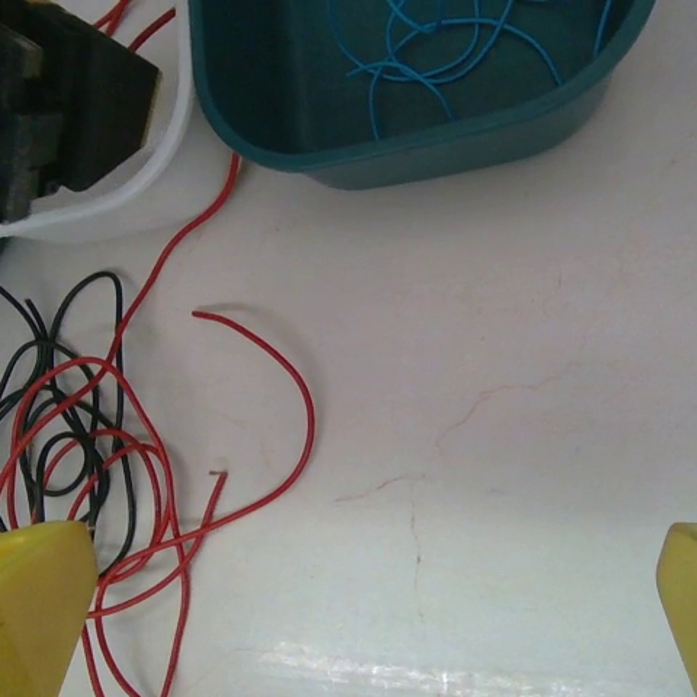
### How far must the jaws travel forward to reach the level of the teal bin at 279,95? I need it in centimetres. Just the number.
21.8

### Q: in the tool frame, how should the end effector translate to align with the teal bin at 279,95? I need it in centimetres. Just the number. Count left and up as positive.
[+4.5, +5.9]

